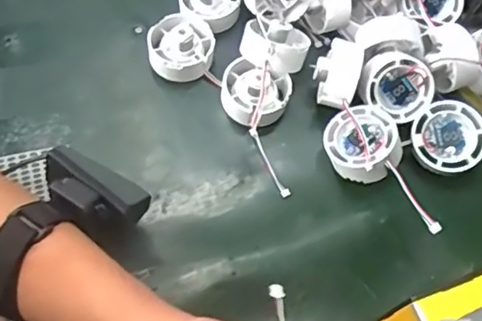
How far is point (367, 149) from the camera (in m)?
0.42
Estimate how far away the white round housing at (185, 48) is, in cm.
47.4
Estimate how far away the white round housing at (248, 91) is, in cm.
45.0
